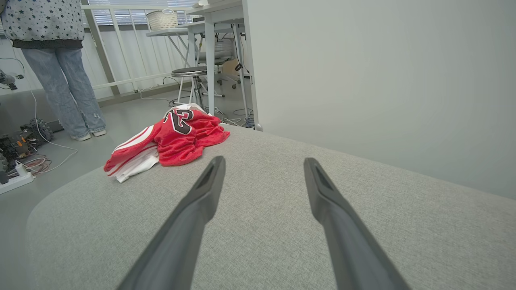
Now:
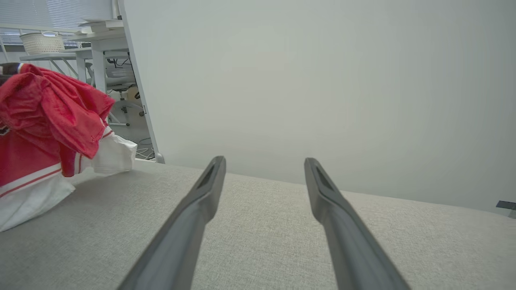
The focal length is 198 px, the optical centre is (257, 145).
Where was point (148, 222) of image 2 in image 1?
[280, 193]
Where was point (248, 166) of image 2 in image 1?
[358, 148]
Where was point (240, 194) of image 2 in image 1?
[377, 182]
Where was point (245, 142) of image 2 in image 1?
[360, 121]
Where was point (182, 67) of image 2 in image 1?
[298, 32]
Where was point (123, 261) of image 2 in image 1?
[264, 229]
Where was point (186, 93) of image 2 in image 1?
[298, 62]
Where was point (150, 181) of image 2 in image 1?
[268, 150]
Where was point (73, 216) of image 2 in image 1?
hidden
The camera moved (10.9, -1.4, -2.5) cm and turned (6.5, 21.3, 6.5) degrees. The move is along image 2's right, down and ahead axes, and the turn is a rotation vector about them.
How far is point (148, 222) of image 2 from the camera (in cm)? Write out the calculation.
In image 1: (280, 193)
Lens distortion: small
With the camera's turn undone = (280, 193) rotated by (-6.5, -21.3, -6.5) degrees = (212, 220)
Shift in x = 212 - 148 = 64 px
Pixels from centre = 212 - 257 = -45 px
Depth = (focal length * move right - pixels from centre * move ahead) / shift = (198 * 10.9 - (-45) * (-2.5)) / 64 = (2158.2 - 112.5) / 64 = 2045.7 / 64 = 32.0 cm
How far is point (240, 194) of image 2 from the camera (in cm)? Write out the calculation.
In image 1: (377, 182)
Lens distortion: small
With the camera's turn undone = (377, 182) rotated by (-6.5, -21.3, -6.5) degrees = (297, 191)
Shift in x = 297 - 240 = 57 px
Pixels from centre = 297 - 257 = 40 px
Depth = (focal length * move right - pixels from centre * move ahead) / shift = (198 * 10.9 - 40 * (-2.5)) / 57 = (2158.2 - (-100)) / 57 = 2258.2 / 57 = 39.6 cm
